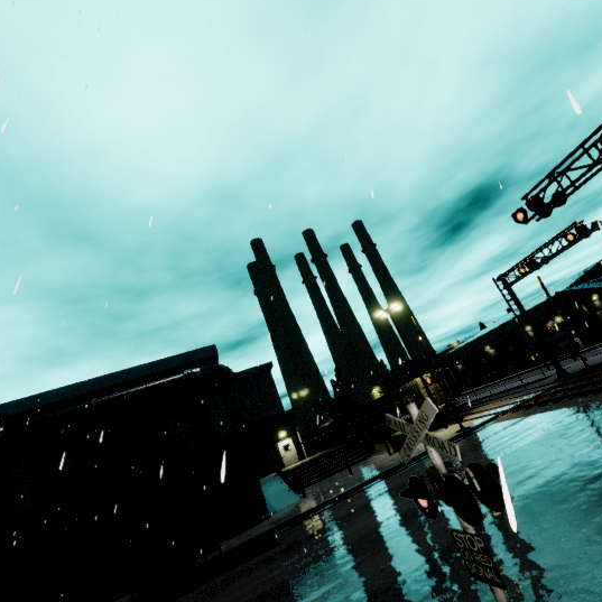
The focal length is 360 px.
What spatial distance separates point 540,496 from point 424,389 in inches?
820

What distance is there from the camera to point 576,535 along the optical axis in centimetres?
591

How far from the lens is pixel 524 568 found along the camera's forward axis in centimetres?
564

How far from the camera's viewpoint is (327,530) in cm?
1309

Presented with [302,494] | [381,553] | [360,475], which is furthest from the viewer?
[302,494]

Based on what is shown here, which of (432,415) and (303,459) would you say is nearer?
(432,415)

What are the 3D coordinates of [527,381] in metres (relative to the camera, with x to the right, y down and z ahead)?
(22.52, 8.21, 34.23)

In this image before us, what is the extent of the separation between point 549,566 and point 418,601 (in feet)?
7.40

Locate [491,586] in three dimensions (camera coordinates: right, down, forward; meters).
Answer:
(1.67, 2.52, 3.00)

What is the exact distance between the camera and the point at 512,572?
18.7 ft

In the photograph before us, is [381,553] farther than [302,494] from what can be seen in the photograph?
No

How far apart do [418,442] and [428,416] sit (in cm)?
42

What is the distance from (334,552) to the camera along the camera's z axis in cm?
1047

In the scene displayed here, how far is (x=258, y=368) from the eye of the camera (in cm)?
5394

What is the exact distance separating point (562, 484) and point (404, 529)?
13.9ft

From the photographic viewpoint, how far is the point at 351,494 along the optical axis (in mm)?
17368

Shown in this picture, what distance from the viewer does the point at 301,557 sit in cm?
1133

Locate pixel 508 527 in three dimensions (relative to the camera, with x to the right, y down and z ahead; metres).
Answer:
(4.40, 4.84, 7.27)

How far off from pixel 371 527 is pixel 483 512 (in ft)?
13.3

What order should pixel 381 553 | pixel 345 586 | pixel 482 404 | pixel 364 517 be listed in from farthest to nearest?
pixel 482 404 > pixel 364 517 > pixel 381 553 > pixel 345 586

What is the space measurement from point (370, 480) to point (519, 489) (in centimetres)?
1036

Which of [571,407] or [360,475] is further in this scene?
[360,475]

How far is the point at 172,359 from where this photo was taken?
2255cm
